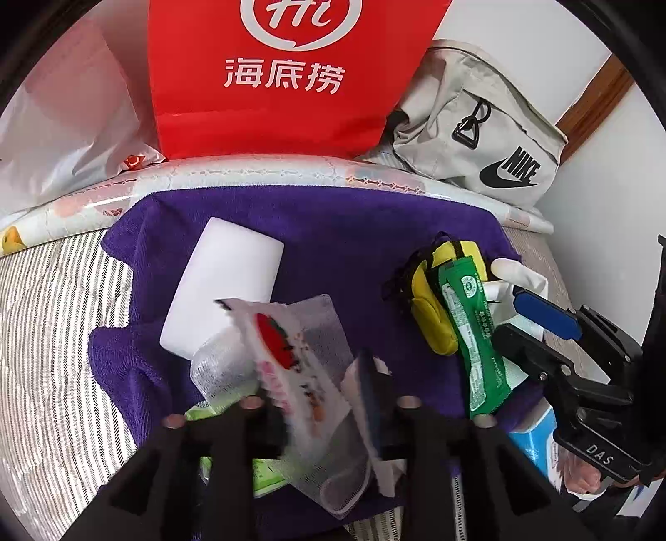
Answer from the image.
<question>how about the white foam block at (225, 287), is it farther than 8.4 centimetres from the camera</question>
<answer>Yes</answer>
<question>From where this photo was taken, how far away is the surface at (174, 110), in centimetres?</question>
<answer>14.8 centimetres</answer>
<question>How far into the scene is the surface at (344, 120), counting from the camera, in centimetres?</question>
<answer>20.1 centimetres</answer>
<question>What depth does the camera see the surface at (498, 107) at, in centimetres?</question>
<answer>18.5 centimetres</answer>
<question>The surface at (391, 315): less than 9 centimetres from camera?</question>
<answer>No</answer>
